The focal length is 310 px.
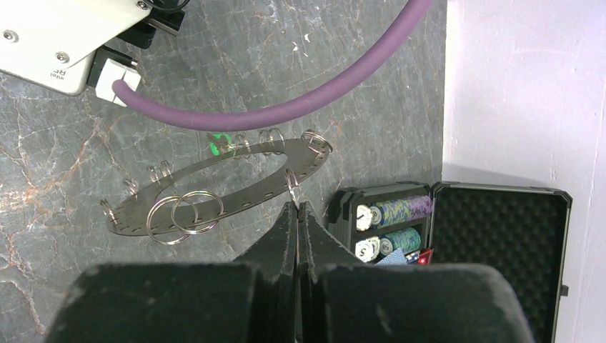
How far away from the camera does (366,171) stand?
51.4cm

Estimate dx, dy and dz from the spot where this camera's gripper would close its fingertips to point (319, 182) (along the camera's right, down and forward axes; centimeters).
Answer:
(2.7, -0.2, 30.7)

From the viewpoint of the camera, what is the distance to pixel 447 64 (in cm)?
62.4

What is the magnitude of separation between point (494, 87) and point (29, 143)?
2.269 ft

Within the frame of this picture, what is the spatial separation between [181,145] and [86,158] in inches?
3.46

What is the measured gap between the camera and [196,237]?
14.09 inches

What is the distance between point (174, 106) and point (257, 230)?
182 mm

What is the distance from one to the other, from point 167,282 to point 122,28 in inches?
6.61

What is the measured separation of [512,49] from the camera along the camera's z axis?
0.551 meters

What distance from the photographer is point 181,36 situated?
0.322 metres

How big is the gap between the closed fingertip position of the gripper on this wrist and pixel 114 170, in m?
0.237

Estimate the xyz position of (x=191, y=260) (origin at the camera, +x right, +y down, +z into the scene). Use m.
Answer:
(-0.127, 0.102, 0.356)

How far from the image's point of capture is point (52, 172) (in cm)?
27.2

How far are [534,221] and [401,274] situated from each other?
2.006 feet

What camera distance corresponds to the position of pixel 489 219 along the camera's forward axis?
1.759 ft

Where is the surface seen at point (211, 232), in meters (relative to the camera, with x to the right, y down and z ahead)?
(-0.108, 0.072, 0.367)

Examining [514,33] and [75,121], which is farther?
[514,33]

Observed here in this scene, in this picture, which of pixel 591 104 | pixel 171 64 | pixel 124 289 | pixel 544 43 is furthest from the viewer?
pixel 544 43

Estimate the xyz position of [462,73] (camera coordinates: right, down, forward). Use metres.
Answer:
(0.327, -0.201, 0.623)

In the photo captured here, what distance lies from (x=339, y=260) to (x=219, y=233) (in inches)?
12.46

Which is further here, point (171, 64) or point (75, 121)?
point (171, 64)

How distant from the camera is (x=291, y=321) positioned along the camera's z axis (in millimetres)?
62

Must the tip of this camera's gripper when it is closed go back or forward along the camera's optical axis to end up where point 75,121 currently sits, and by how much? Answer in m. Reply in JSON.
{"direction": "forward", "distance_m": 0.128}

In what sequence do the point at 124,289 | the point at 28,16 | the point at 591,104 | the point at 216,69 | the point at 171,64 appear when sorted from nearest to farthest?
the point at 124,289 < the point at 28,16 < the point at 171,64 < the point at 216,69 < the point at 591,104

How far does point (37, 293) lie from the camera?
276 mm

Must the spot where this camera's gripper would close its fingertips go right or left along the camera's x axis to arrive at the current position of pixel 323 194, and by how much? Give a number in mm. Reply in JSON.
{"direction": "right", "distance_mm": 34}
